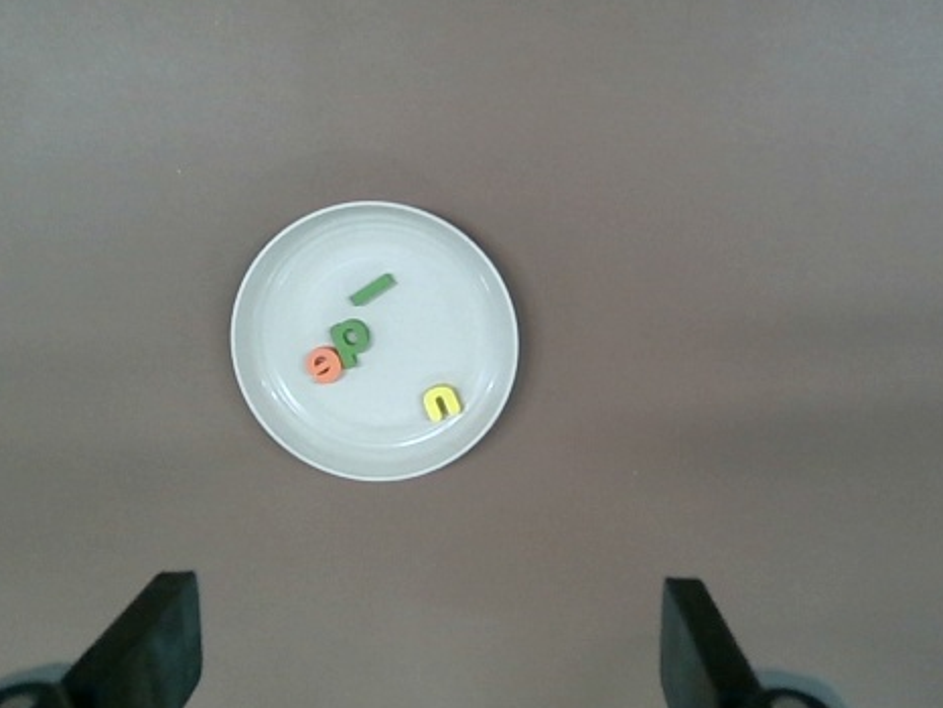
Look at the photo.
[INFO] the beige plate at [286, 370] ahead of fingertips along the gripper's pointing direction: 0.400 m.
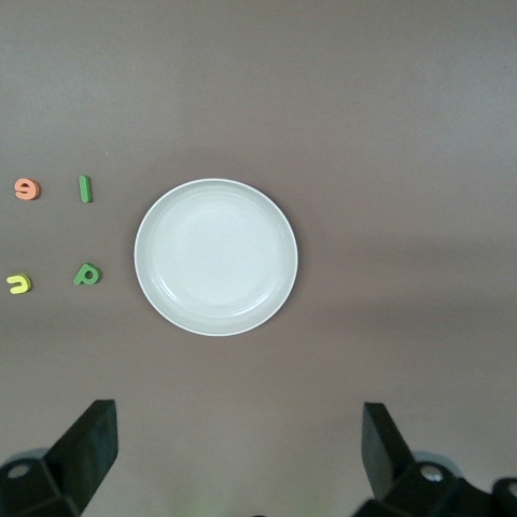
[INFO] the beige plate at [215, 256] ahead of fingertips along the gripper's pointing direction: 0.370 m.
